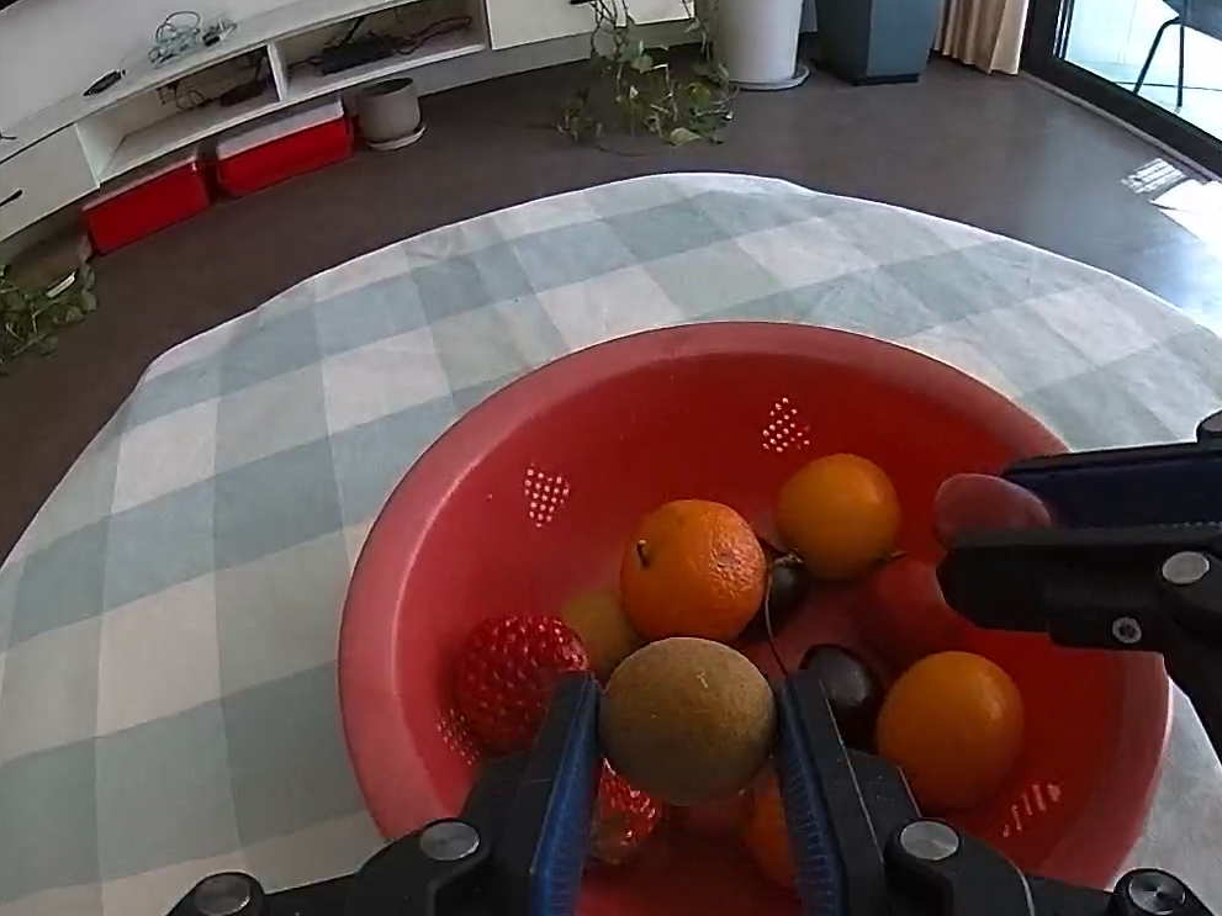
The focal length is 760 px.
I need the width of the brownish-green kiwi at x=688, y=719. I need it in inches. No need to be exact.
1 inch
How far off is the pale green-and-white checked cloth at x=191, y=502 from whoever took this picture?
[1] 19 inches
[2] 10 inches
2
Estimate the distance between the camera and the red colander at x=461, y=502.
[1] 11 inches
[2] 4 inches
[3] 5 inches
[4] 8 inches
4
